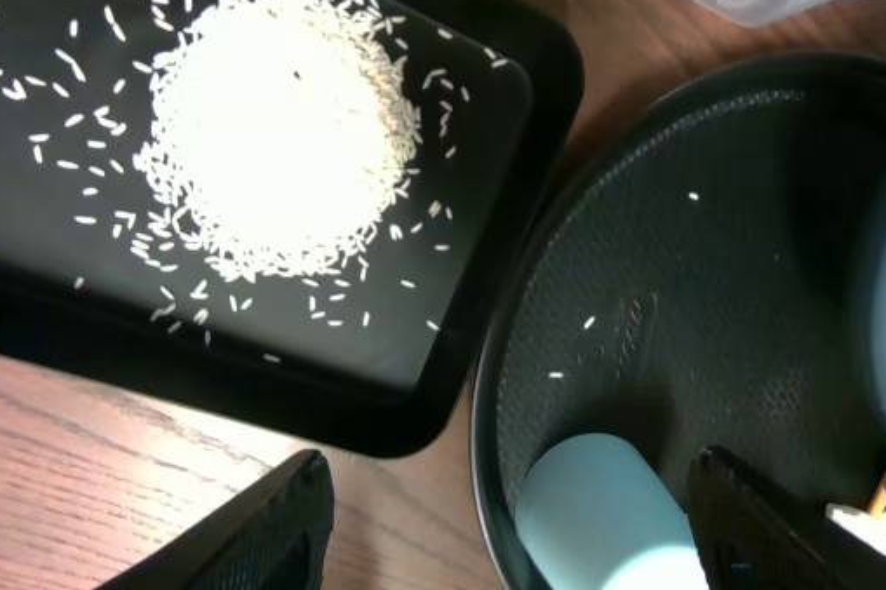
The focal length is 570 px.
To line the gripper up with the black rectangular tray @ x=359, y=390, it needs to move 7 centimeters left.
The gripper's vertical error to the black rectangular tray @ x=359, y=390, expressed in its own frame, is 9 centimeters down.
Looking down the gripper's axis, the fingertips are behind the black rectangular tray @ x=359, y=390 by 14 centimeters.
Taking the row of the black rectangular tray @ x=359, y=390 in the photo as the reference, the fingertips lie below it.
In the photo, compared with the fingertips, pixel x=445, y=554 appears lower.
